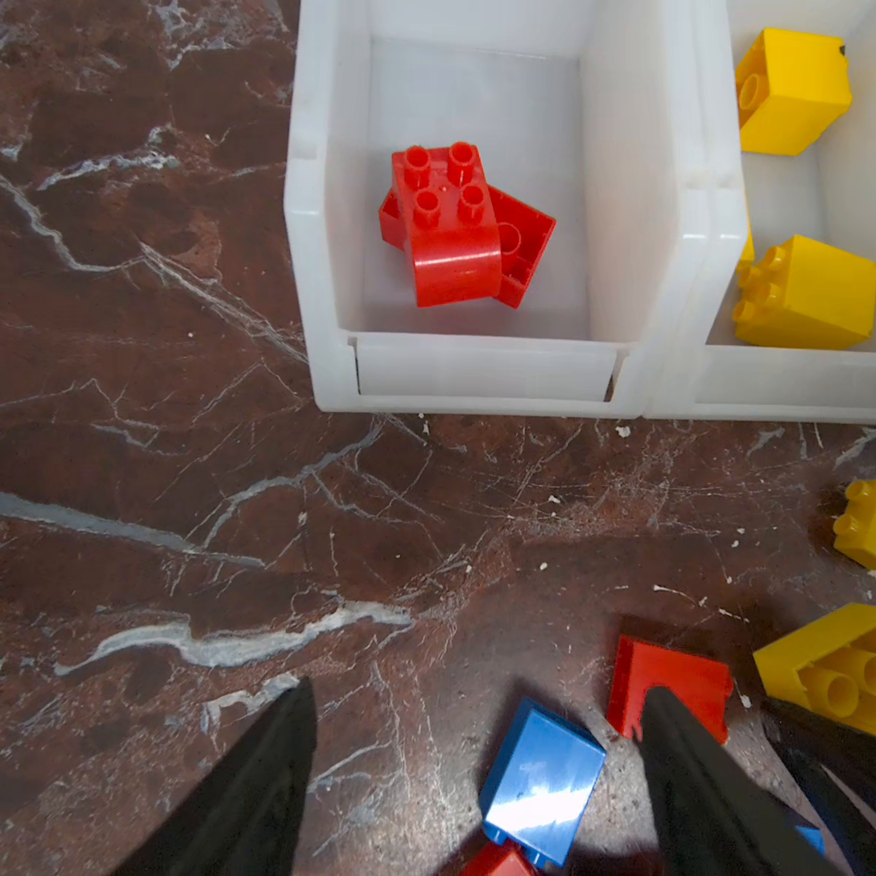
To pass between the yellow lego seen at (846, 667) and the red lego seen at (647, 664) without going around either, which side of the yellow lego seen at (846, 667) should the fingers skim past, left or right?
left
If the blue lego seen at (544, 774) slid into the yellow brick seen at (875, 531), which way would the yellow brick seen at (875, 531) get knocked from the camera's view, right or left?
right
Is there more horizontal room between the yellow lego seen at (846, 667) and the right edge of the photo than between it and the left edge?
no
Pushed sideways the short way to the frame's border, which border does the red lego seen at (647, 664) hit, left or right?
right
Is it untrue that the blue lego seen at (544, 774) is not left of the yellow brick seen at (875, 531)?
yes
